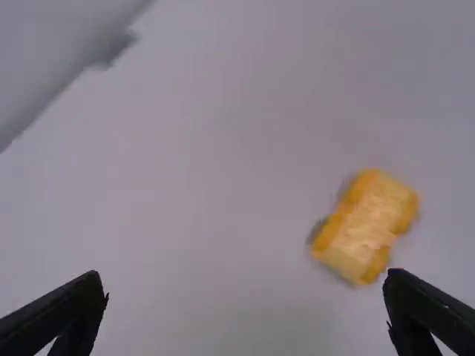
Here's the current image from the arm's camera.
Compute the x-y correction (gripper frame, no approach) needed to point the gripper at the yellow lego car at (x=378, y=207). 0.108 m right, 0.049 m down.
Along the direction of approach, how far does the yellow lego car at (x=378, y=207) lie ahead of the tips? About 0.129 m.
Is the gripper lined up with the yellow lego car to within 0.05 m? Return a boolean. False
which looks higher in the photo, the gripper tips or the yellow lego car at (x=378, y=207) The yellow lego car at (x=378, y=207).
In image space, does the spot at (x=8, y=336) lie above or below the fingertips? Below.
